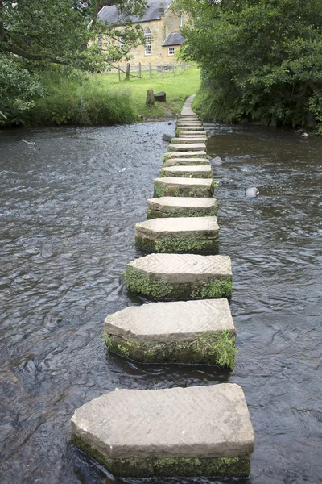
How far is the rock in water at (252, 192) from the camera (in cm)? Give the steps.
Edge pixels: (244, 192), (259, 192)
Real size ≈ 27.4 cm
Size in pixels = 259 - 244 = 15 px
Focal length ≈ 420 px
Depth = focal length · real size / size in pixels = 420 · 27.4 / 15 = 767.2 cm
